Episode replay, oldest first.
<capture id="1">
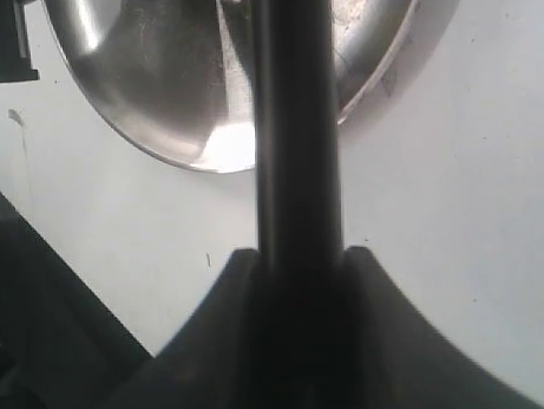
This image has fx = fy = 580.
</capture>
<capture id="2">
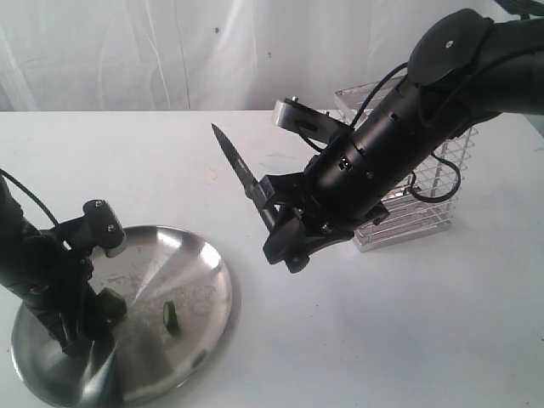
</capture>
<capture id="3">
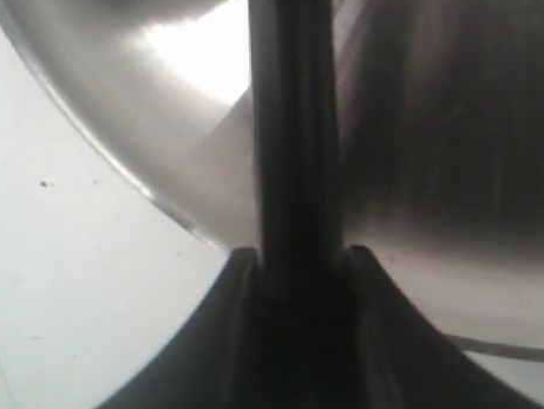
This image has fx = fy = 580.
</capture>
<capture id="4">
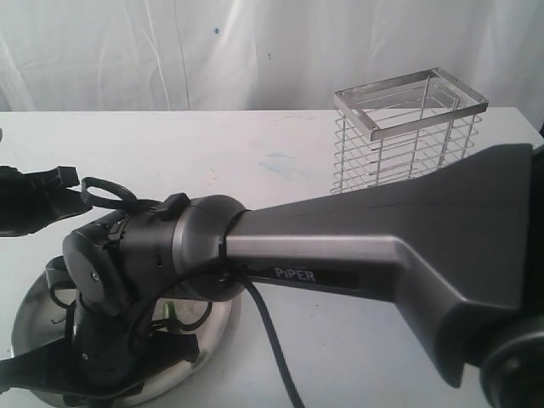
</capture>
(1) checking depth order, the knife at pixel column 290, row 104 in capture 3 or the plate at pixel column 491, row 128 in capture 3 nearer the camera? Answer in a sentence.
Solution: That would be the knife.
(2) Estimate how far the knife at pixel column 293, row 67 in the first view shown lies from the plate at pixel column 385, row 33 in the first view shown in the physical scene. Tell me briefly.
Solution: Approximately 16.0 cm.
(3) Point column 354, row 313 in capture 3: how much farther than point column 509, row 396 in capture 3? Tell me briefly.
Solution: Looks like 2.4 cm.
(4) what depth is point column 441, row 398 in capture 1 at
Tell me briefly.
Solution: About 6.8 cm from the camera.
